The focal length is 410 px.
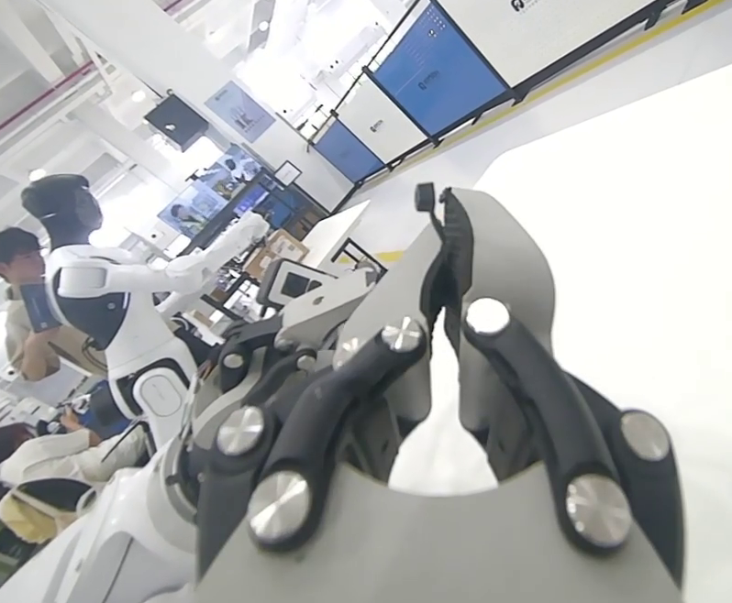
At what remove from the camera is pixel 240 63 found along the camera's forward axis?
496.4cm

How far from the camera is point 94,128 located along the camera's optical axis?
4.46 m

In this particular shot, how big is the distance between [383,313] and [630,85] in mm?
2292

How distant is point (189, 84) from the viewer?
3532mm

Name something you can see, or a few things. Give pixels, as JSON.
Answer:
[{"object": "zip tie", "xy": [427, 199]}]

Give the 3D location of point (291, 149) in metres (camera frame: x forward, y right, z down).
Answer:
(4.068, -0.700, -1.502)

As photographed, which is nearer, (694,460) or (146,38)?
(694,460)

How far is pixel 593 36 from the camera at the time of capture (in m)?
2.02

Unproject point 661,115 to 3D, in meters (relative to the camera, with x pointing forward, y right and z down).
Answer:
(0.351, 0.317, -0.199)

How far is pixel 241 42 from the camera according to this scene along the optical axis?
4862 millimetres

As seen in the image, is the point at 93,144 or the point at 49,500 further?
the point at 93,144

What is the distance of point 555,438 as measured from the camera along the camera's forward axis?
6.6 cm

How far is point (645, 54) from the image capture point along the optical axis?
1.68 meters

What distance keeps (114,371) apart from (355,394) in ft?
4.67

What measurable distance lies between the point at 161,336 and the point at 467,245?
1395mm

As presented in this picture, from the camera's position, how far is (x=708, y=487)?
18.3 centimetres

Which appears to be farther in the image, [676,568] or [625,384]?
[625,384]

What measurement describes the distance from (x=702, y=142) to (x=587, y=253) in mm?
148
